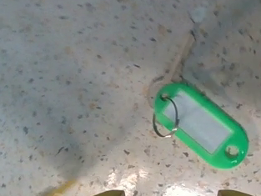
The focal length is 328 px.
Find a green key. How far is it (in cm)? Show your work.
Location: (202, 126)
Opposite edges: (155, 99), (247, 151)
Size in pixels = √((247 − 155)² + (151 − 99)²) = 106 px
Physical size ≈ 4.7 cm
Depth = focal length × physical size / size in pixels = 328 × 4.7 / 106 = 14.5 cm
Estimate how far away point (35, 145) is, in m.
0.18
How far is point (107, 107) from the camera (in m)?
0.17
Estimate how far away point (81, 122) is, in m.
0.17
